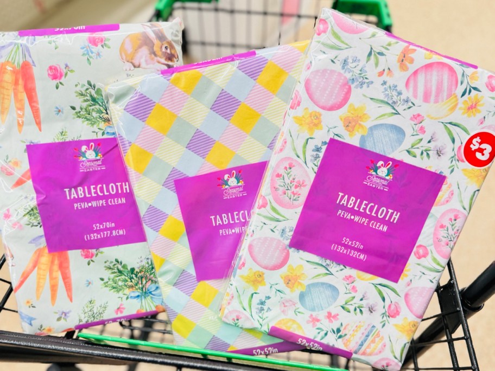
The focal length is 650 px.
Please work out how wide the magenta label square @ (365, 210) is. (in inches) I'd put it at 4.9 inches.
